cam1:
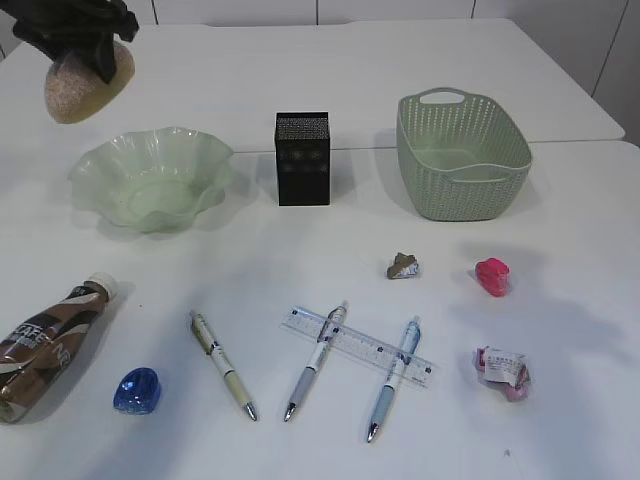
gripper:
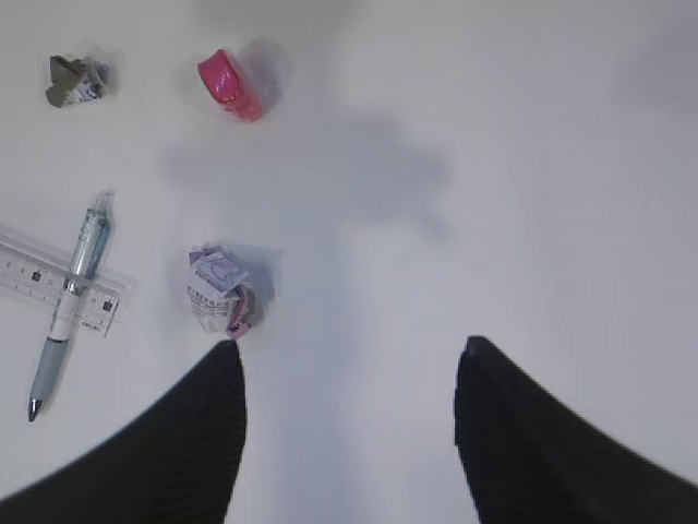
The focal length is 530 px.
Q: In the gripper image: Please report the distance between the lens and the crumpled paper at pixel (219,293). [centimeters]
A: 29.8
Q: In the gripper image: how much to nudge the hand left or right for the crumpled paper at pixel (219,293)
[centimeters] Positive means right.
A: -6.8
